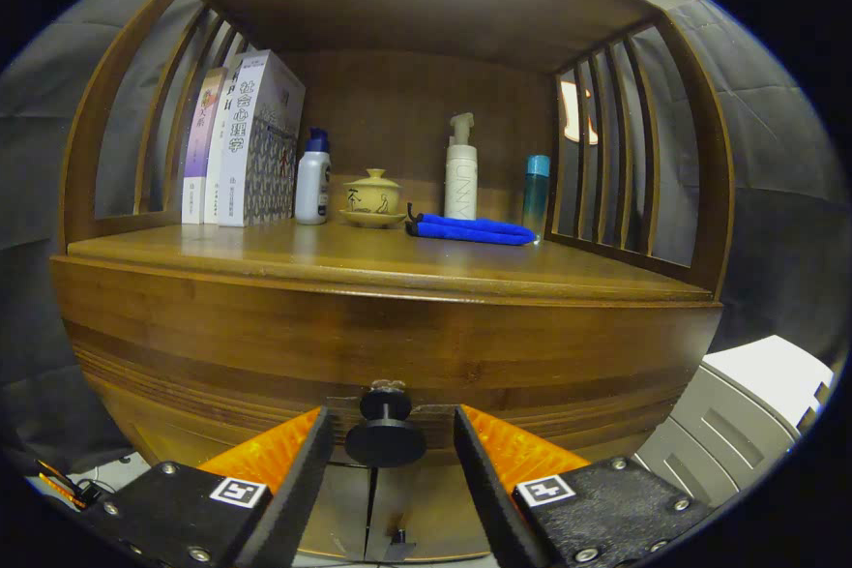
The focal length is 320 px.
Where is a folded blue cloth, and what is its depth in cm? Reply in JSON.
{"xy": [473, 229], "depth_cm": 33.5}
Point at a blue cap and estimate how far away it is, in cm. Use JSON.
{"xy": [318, 141], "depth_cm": 35.0}
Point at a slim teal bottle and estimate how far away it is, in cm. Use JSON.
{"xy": [537, 188], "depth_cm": 38.9}
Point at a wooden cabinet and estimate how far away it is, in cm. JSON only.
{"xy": [383, 324], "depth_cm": 14.8}
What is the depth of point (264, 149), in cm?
32.7
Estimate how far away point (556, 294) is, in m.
0.15
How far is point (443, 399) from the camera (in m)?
0.16
